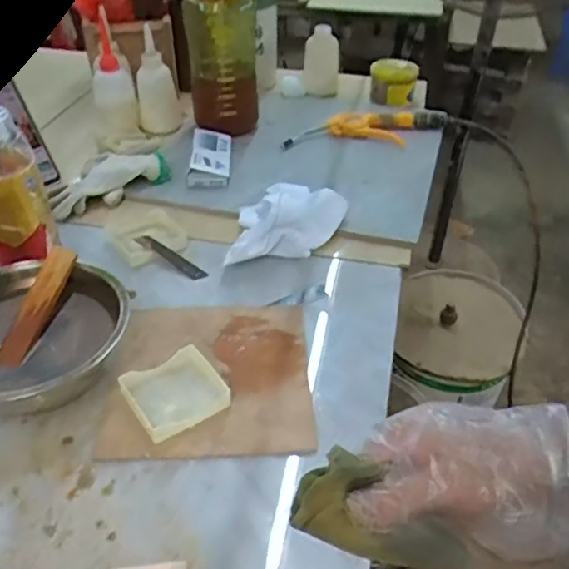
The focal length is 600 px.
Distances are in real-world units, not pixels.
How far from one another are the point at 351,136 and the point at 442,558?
724 mm

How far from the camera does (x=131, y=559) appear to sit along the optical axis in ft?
1.37

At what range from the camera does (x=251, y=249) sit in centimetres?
67.2

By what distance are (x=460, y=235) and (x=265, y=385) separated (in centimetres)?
178.7

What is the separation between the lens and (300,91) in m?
1.07

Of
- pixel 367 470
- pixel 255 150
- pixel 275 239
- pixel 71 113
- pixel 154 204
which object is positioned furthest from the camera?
pixel 71 113

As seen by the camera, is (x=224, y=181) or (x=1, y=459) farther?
(x=224, y=181)

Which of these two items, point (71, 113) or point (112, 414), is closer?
point (112, 414)

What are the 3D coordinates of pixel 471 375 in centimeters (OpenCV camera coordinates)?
(36.2, 17.6, 115.7)

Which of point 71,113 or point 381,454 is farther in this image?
point 71,113

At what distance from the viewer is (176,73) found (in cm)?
104.0

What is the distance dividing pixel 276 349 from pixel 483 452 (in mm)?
283

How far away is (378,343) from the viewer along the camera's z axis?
0.58 meters

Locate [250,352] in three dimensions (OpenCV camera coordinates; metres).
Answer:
(-0.033, 0.065, 0.576)

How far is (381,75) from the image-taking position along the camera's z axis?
1.01 meters

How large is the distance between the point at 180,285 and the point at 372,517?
1.308 ft

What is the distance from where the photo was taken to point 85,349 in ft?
1.78

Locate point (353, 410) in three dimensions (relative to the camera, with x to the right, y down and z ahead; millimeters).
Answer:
(61, 111, 524)

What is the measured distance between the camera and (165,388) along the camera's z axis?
52.7 centimetres

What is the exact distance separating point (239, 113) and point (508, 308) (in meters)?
0.73

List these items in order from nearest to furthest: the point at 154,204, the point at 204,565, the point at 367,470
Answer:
the point at 367,470 → the point at 204,565 → the point at 154,204

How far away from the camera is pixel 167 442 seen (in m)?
0.49

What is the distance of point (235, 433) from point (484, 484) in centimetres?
23.9
